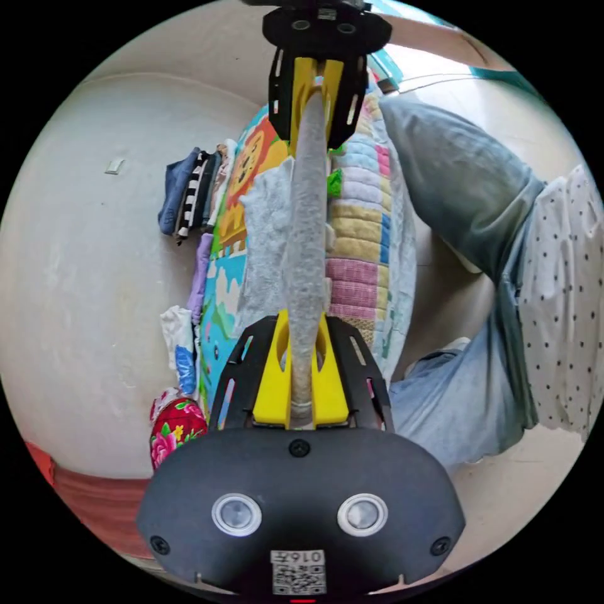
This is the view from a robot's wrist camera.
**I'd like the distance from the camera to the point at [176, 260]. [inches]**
Its depth is about 39.5 in.

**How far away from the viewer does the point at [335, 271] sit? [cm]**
It's roughly 27.8 cm from the lens.

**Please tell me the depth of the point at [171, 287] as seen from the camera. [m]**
That's 1.005 m.

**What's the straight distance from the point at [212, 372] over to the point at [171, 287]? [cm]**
I'd say 75.7 cm.

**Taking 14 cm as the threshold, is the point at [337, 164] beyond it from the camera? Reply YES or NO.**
YES.

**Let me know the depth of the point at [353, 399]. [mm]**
Its depth is about 66 mm.

